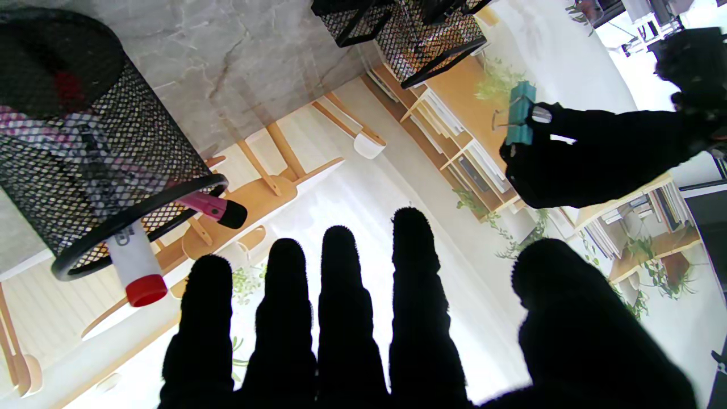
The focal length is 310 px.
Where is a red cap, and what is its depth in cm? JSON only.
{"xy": [145, 290], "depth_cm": 11.7}
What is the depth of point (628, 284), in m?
0.692
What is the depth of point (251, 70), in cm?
29.4
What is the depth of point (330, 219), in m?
0.468
